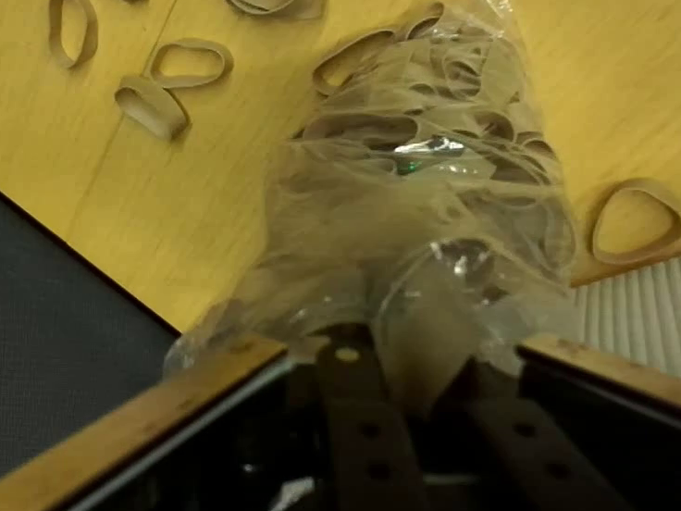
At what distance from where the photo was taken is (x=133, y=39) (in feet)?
1.344

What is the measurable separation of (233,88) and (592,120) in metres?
0.197

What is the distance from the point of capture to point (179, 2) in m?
0.390

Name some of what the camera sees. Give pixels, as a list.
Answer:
- bag (431, 173)

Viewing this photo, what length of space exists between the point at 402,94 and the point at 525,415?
0.641ft

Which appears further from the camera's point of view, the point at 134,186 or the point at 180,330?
the point at 180,330

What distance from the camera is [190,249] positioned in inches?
18.67

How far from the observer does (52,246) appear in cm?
54.2

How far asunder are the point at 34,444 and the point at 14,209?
0.664 feet

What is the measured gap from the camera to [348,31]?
14.60 inches

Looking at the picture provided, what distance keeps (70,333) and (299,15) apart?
313 millimetres

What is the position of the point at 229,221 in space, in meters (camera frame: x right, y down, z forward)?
(-0.075, -0.023, 0.452)

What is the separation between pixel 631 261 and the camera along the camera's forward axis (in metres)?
0.379

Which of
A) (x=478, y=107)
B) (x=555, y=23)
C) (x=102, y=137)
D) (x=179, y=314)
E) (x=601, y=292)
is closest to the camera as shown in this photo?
(x=478, y=107)

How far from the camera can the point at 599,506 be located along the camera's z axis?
0.085 metres

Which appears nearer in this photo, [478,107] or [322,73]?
[478,107]

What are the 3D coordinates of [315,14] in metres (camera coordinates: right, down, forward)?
(-0.014, -0.131, 0.372)

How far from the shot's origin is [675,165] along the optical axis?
1.169 ft
